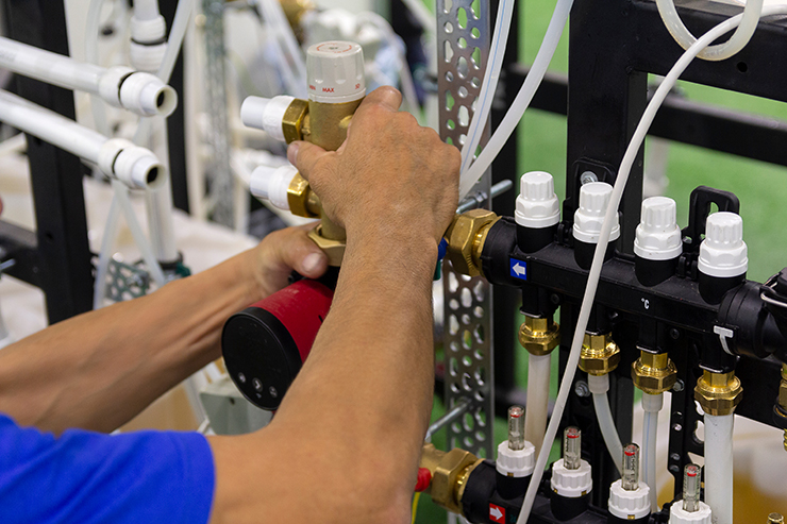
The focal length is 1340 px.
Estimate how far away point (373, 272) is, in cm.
90.2
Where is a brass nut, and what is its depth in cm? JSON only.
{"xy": [448, 474], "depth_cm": 103.8}
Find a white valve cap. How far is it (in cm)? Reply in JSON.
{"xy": [723, 247], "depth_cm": 85.2}
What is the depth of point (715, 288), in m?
0.858
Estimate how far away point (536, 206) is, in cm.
92.8
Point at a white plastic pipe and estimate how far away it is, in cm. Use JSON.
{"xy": [651, 443], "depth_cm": 95.7}
